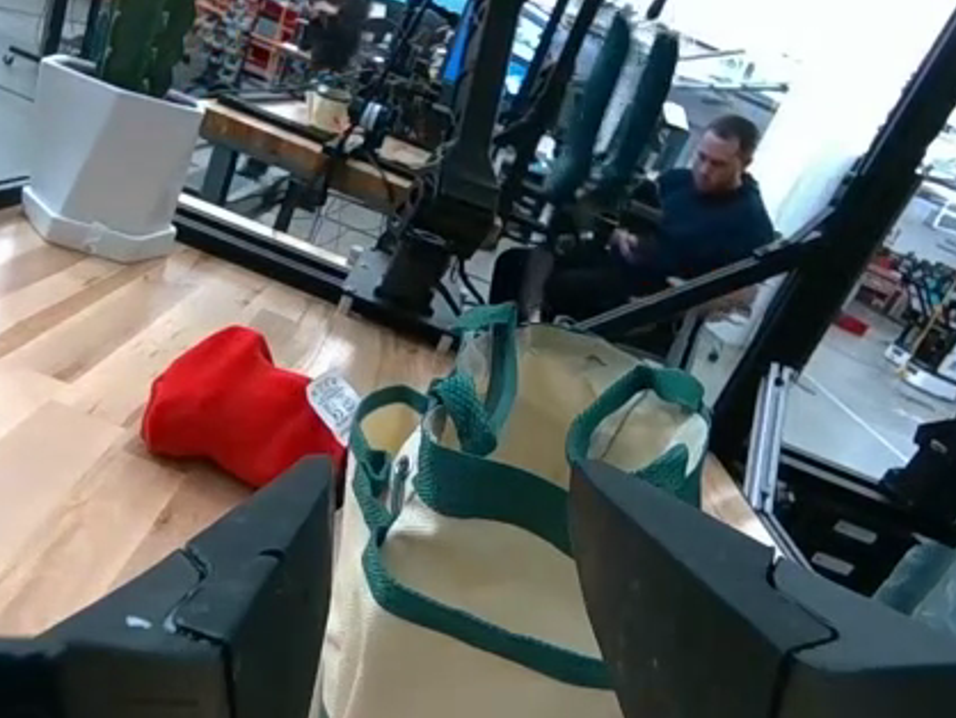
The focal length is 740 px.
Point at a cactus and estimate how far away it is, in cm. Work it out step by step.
Location: (145, 21)
Opposite edges: (113, 8), (185, 30)
Size in the image = √((185 - 113)² + (30 - 8)²) = 75 px
Physical size ≈ 5.7 cm
Depth = focal length · physical size / size in the image = 740 · 5.7 / 75 = 56.2 cm
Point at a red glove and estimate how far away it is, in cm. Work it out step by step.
Location: (232, 415)
Opposite edges: (230, 471), (269, 356)
Size in the image = √((269 - 230)² + (471 - 356)²) = 121 px
Physical size ≈ 6.8 cm
Depth = focal length · physical size / size in the image = 740 · 6.8 / 121 = 41.6 cm
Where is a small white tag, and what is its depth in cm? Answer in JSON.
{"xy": [332, 399], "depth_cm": 39.0}
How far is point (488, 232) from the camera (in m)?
0.722
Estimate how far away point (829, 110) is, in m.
3.537
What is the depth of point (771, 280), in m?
0.744
